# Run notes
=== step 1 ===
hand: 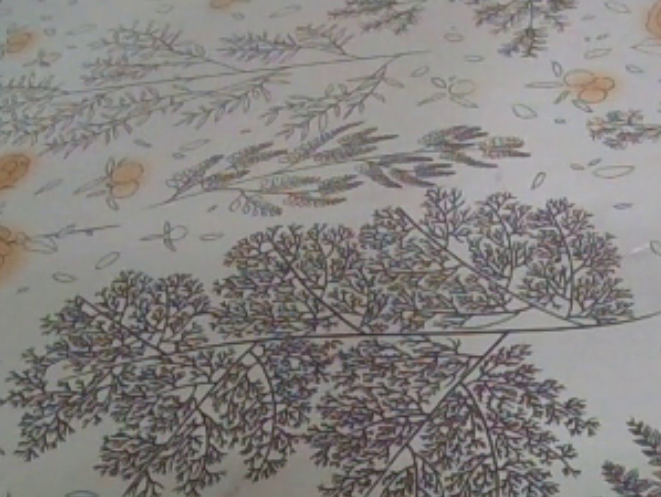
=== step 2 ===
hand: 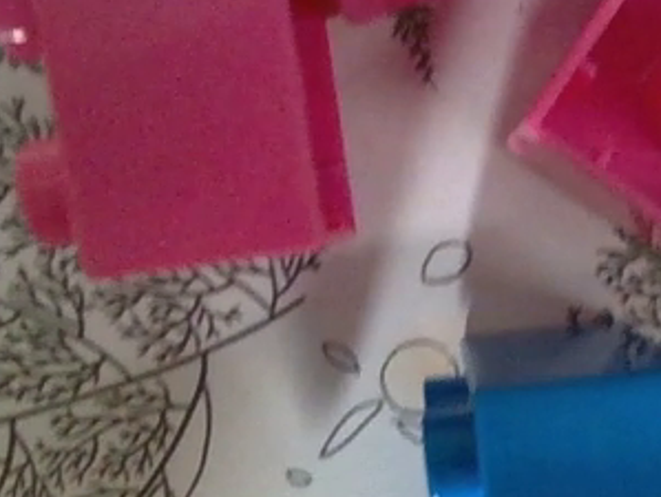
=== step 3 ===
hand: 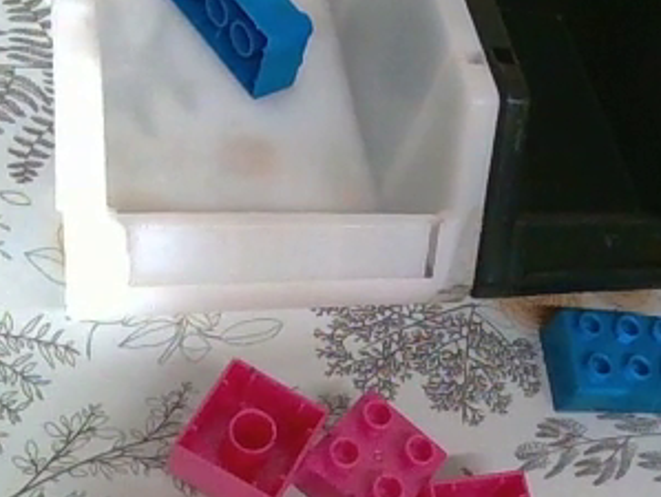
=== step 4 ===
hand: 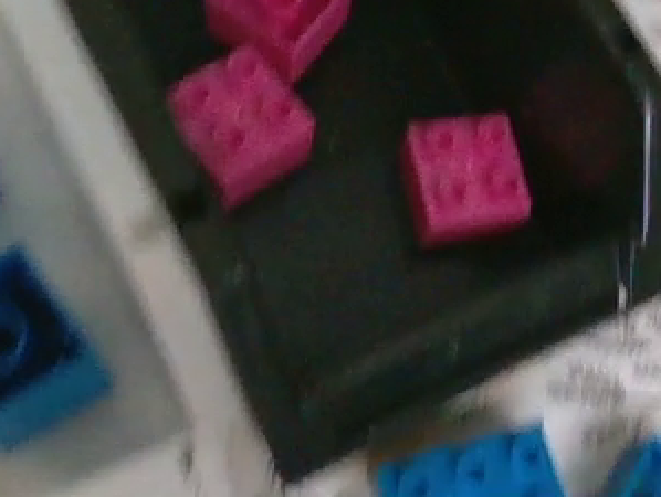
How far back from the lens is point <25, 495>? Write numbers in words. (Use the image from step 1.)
Twenty centimetres.
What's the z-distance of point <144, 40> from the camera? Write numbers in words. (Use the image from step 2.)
Seven centimetres.
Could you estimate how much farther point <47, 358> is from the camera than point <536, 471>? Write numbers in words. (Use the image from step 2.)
Four centimetres.
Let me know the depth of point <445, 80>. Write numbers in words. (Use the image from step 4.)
Twenty-eight centimetres.
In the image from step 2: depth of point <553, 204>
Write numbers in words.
Ten centimetres.
